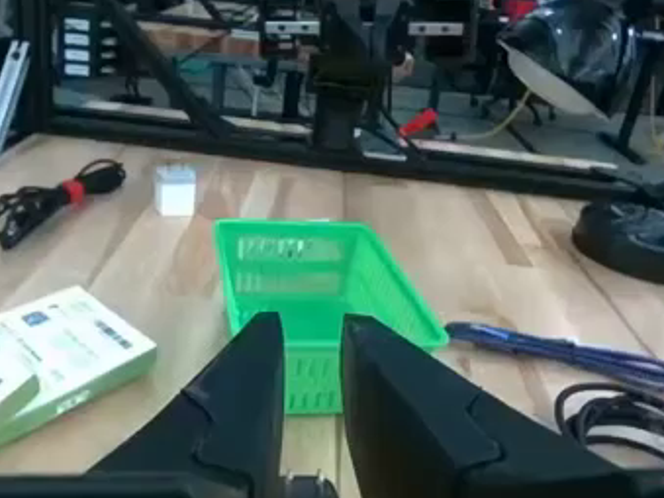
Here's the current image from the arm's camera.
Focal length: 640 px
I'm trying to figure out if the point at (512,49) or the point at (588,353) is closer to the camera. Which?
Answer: the point at (588,353)
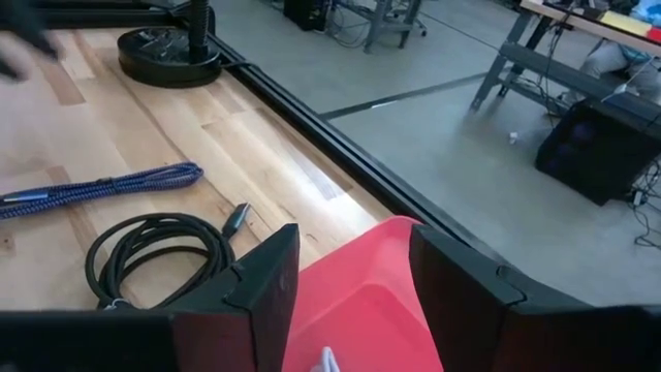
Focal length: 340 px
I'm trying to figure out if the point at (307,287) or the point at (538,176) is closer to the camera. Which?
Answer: the point at (307,287)
